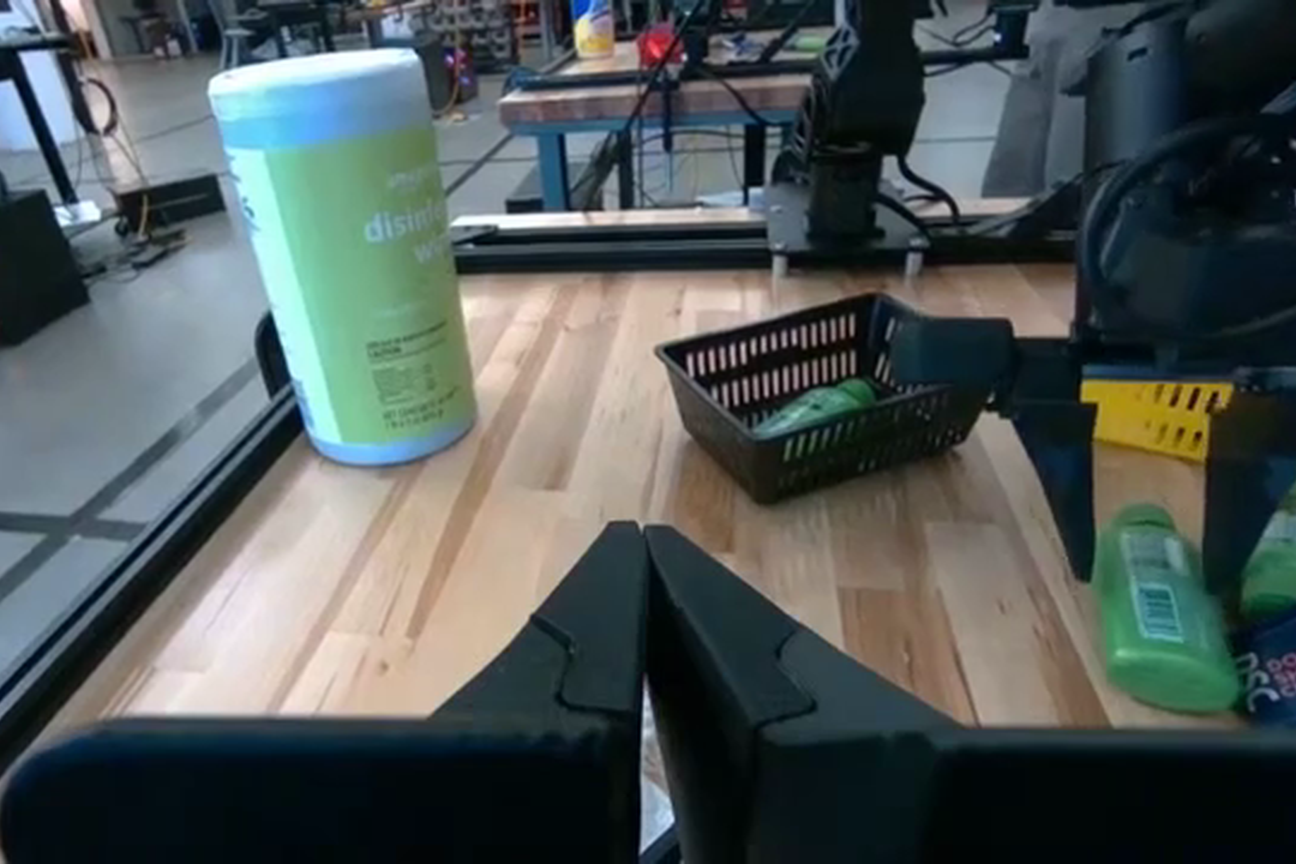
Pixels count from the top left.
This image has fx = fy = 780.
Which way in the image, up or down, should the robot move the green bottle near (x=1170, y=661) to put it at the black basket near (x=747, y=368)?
Up.

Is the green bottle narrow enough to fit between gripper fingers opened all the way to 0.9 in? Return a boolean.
False

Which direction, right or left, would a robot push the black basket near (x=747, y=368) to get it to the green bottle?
Right.

